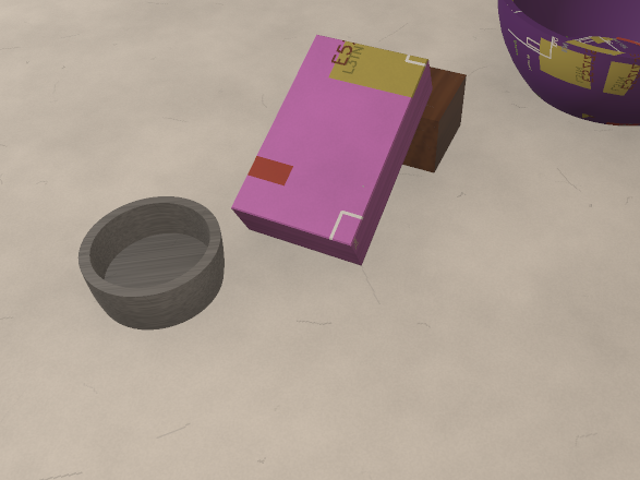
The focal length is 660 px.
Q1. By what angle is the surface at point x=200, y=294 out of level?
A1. 85°

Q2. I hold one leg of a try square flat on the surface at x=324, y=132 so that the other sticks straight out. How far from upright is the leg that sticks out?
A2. 24°

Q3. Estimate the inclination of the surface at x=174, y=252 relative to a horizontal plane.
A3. 0°

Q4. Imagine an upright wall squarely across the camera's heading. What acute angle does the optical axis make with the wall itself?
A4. 44°

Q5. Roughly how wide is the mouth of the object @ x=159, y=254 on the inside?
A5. 4.2cm

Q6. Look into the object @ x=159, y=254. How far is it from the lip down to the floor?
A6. 1.6cm

